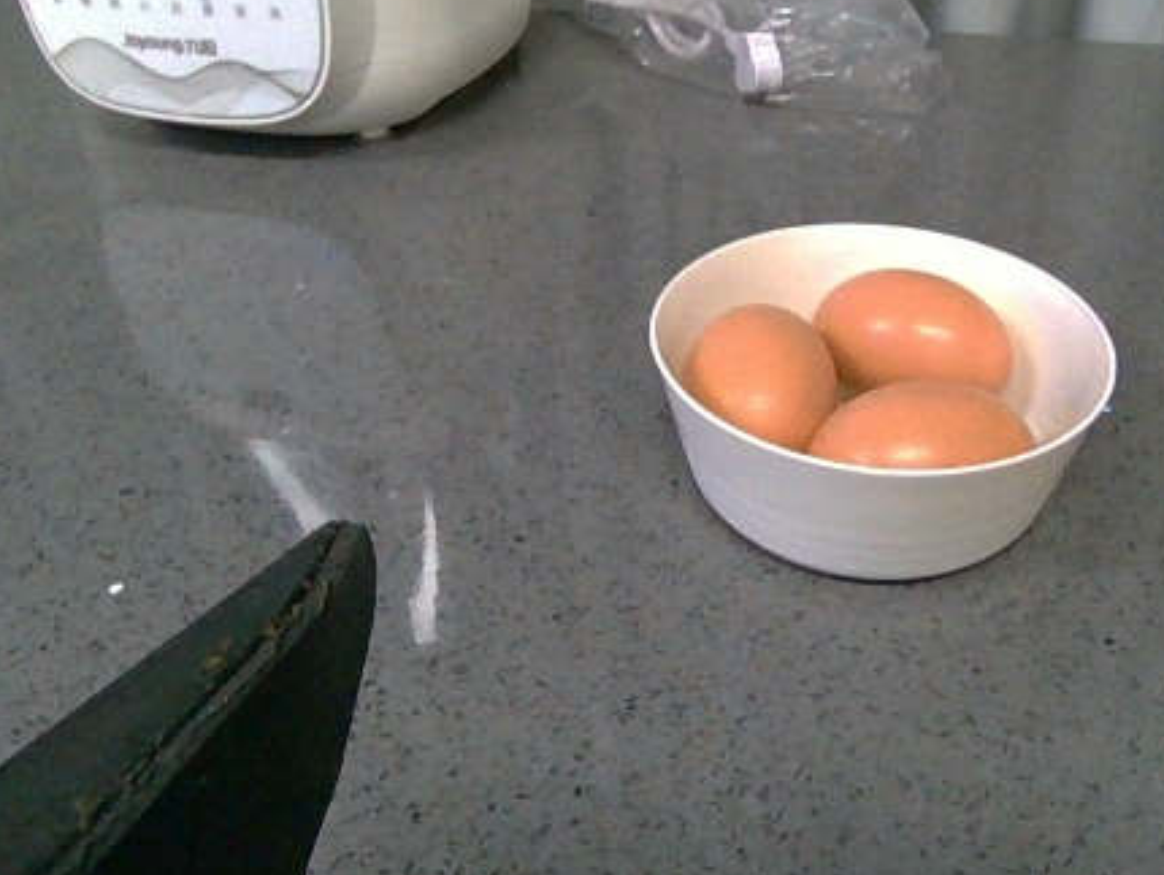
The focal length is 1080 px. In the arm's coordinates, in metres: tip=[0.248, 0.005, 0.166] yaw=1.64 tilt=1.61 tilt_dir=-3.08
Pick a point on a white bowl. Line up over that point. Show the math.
White bowl: pixel (856, 521)
Going straight down, the gripper lands: below the image
Gap right in the image ≈ 0.024 m
Gap up in the image ≈ 0.112 m
Image right, in the arm's axes = (cos(yaw), sin(yaw)) = (cos(1.64), sin(1.64)) = (-0.069, 0.998)
Image up, in the arm's axes = (-sin(yaw), cos(yaw)) = (-0.998, -0.069)
Move = gap right × image right + gap up × image up = 0.024 × (-0.069, 0.998) + 0.112 × (-0.998, -0.069) = (-0.113, 0.016) m
Target = tip + move = (0.248, 0.005) + (-0.113, 0.016) = (0.135, 0.021) m
Length of the move = √((-0.113)² + 0.016²) = 0.114 m
Already lined up (within 0.02 m)? 0.114 ≥ 0.02, so no
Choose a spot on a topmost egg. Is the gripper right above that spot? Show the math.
Topmost egg: pixel (900, 323)
Going straight down, the gripper lands: below the image
Gap right in the image ≈ 0.044 m
Gap up in the image ≈ 0.180 m
Image right, in the arm's axes = (cos(yaw), sin(yaw)) = (cos(1.64), sin(1.64)) = (-0.069, 0.998)
Image up, in the arm's axes = (-sin(yaw), cos(yaw)) = (-0.998, -0.069)
Move = gap right × image right + gap up × image up = 0.044 × (-0.069, 0.998) + 0.180 × (-0.998, -0.069) = (-0.183, 0.031) m
Target = tip + move = (0.248, 0.005) + (-0.183, 0.031) = (0.065, 0.036) m
Length of the move = √((-0.183)² + 0.031²) = 0.186 m
Lined up (within 0.02 m)? 0.186 ≥ 0.02, so no
